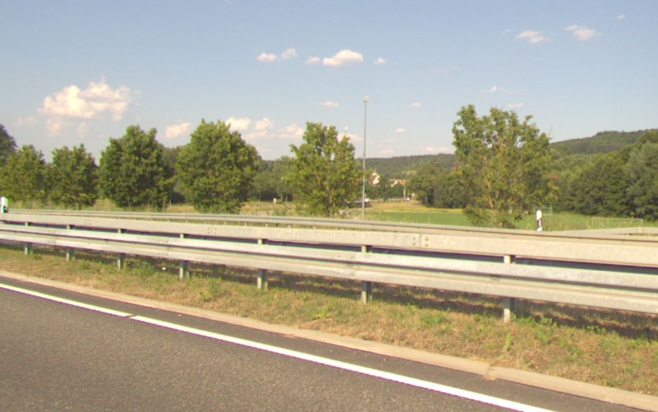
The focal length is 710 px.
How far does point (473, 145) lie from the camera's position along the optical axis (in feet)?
133

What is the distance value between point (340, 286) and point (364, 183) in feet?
141

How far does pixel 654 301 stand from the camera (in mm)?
5352

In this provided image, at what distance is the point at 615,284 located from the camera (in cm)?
634

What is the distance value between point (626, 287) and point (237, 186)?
55067mm

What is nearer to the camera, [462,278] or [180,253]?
[462,278]

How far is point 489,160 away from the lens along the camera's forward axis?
3934 centimetres

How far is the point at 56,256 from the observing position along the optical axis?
13.8 meters

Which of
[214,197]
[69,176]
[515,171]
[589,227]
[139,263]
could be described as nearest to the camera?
[139,263]

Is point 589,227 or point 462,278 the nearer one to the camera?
point 462,278

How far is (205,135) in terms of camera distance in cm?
6146

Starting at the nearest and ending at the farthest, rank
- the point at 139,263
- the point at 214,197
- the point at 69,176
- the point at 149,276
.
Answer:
the point at 139,263
the point at 149,276
the point at 214,197
the point at 69,176

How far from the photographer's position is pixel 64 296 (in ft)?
37.2

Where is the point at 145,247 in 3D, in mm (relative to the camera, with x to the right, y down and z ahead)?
(-3117, 682, 12828)

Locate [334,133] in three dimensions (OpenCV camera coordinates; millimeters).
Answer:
(529, -5095, 51328)

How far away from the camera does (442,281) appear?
696cm

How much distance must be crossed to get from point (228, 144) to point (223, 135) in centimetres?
245

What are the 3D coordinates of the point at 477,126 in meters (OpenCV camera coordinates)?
(8.75, -4.56, 40.74)

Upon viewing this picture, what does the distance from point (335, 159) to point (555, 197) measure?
1820 centimetres

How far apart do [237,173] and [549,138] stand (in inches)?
1240

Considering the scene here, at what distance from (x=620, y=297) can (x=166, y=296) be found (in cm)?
708

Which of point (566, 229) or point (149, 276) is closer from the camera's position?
point (149, 276)

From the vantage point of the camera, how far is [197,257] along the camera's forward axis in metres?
10.3
